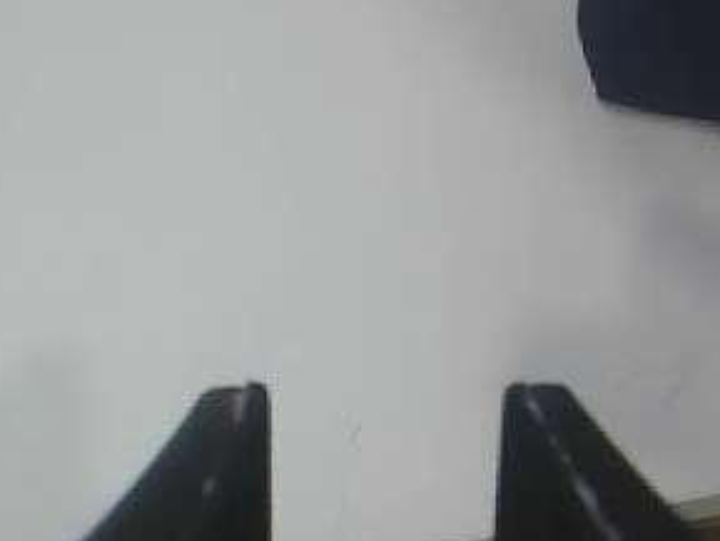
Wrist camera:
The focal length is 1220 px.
the spot at column 514, row 502 vs the spot at column 502, row 258 farther:
spot at column 502, row 258
the spot at column 108, row 165 observed depth (m):
0.43
the spot at column 158, row 81 range from camera (m):
0.45
the spot at column 270, row 73 camera range (m):
0.45
Euclidean the spot at column 158, row 81–the spot at column 502, row 258 (m):
0.15
